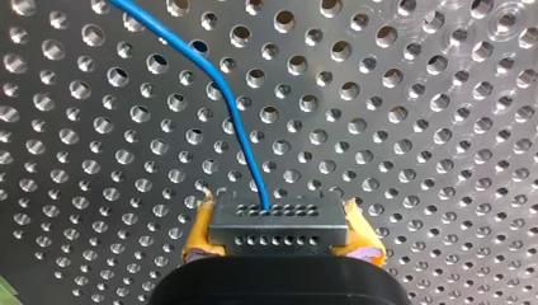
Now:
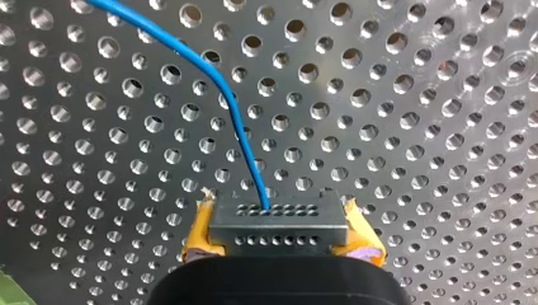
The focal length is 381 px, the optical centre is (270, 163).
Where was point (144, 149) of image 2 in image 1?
[129, 139]
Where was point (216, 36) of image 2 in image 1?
[203, 25]
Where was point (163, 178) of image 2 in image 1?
[149, 169]
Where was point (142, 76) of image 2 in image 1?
[128, 65]
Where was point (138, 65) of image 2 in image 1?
[124, 54]
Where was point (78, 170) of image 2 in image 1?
[62, 160]
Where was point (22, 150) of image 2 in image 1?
[4, 139]
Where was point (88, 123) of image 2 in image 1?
[72, 112]
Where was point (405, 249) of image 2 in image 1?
[391, 241]
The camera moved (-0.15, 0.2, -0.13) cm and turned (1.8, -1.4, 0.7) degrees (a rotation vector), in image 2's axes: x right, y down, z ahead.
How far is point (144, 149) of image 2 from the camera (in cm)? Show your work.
Match in image 1: (129, 139)
Lens distortion: small
Without the rotation = (129, 139) rotated by (-1.8, 1.4, -0.7) degrees = (139, 153)
Parallax in x = 139 − 144 = -5 px, too small to triangulate
Depth by eye ≈ 20.0 cm
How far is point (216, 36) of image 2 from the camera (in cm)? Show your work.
Match in image 1: (203, 25)
Lens distortion: small
Without the rotation = (203, 25) rotated by (-1.8, 1.4, -0.7) degrees = (212, 40)
Parallax in x = 212 − 216 = -4 px, too small to triangulate
Depth by eye ≈ 16.7 cm
